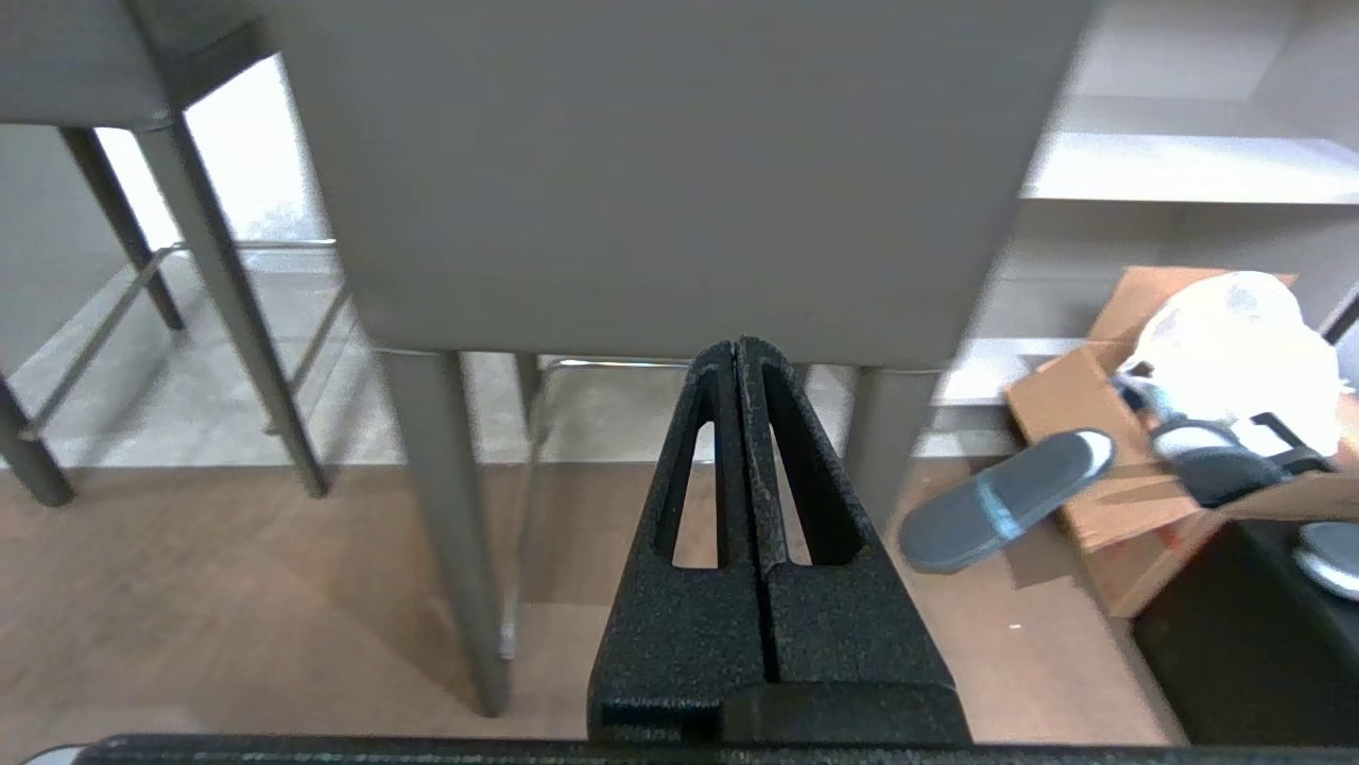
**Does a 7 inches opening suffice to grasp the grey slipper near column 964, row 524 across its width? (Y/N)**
Y

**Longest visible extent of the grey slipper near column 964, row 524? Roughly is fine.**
approximately 12 inches

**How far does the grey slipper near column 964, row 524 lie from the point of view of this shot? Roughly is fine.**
approximately 36 inches

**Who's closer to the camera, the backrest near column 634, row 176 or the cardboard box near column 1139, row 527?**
the backrest

